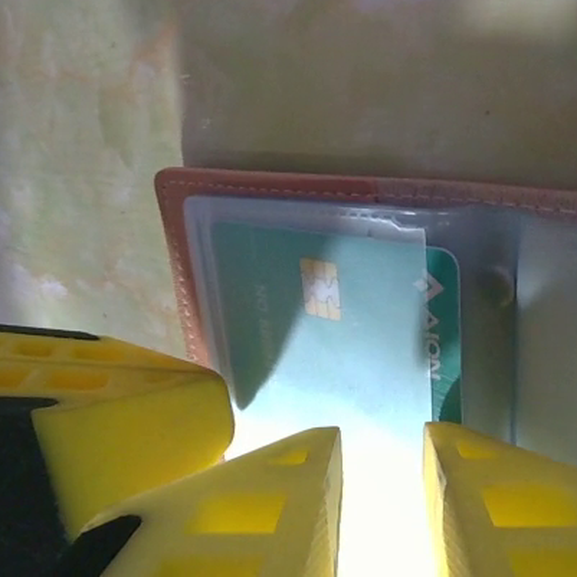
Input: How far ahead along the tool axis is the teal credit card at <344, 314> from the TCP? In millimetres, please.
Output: Around 18 mm.
